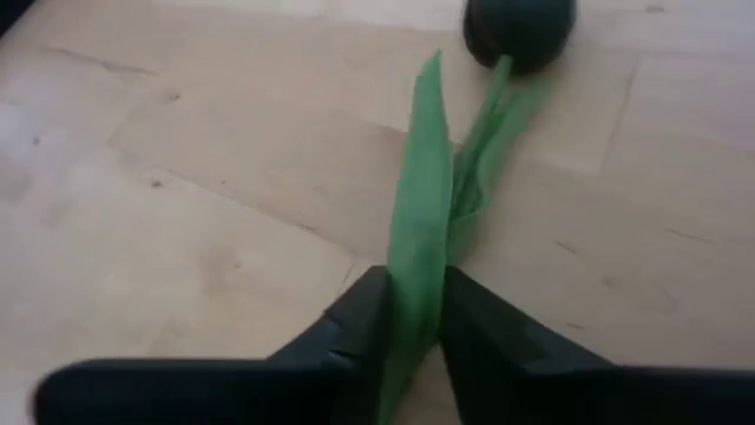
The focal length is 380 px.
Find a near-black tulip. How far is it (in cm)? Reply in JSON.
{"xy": [518, 28], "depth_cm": 10.9}
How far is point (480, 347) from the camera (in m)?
0.073
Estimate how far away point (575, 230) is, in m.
0.101
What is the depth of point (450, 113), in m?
0.129
